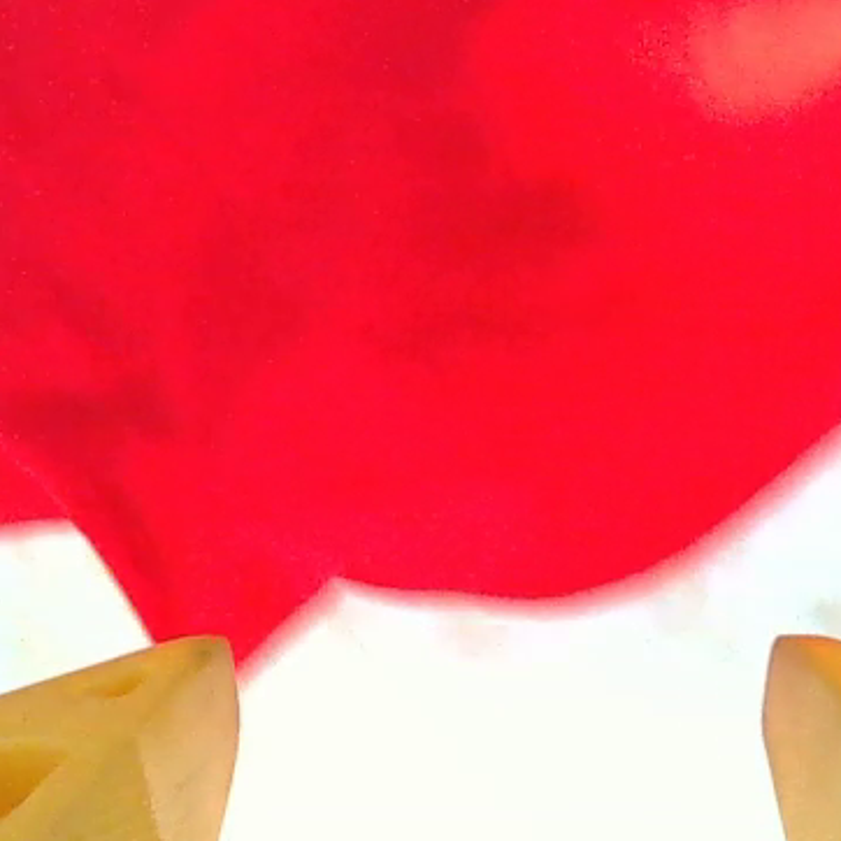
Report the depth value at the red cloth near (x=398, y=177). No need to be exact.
23 centimetres.

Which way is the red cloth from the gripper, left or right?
Left.

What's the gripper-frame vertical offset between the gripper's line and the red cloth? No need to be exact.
Up 1 centimetre.

